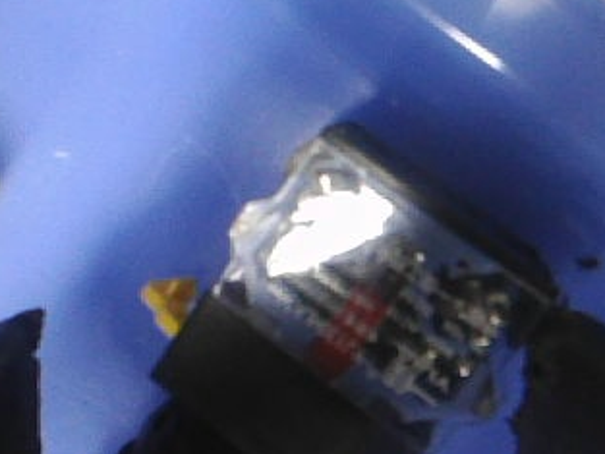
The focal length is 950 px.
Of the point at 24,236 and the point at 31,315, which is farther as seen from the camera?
the point at 24,236

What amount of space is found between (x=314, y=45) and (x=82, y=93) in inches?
1.50

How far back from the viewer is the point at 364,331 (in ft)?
0.375

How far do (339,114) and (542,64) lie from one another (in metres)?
0.039

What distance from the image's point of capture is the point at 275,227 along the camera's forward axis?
0.380ft

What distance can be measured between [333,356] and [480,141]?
36 mm

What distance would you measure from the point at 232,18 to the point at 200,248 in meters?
0.036

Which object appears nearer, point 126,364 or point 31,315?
point 31,315

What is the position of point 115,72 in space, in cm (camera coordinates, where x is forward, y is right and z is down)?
(14.6, -2.9, -2.4)

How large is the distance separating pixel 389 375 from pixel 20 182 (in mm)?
72

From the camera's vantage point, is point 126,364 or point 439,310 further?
point 126,364

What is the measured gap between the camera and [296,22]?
0.138 metres

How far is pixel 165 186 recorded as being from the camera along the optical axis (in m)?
0.148

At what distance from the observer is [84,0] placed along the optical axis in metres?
0.145

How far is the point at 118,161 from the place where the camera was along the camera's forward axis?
5.84 inches

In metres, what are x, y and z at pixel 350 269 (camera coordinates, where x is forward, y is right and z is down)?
(0.113, 0.006, 0.005)

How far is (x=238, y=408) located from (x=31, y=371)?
25 millimetres

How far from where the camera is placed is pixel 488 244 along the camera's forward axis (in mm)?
114

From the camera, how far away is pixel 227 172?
145 millimetres

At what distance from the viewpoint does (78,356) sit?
0.511 ft

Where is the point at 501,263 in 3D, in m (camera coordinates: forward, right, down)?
(0.112, 0.023, 0.004)
